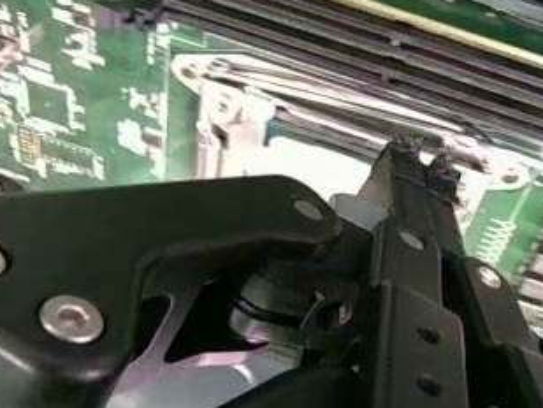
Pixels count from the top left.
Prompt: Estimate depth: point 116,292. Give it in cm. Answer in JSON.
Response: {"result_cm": 8.0}

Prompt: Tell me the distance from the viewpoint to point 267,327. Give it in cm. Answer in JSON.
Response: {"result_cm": 10.8}

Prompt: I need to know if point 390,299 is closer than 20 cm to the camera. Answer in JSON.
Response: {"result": true}

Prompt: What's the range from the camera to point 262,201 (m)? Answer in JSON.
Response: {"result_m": 0.110}

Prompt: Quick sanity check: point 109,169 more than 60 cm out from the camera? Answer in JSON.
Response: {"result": false}

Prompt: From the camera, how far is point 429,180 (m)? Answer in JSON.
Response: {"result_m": 0.152}

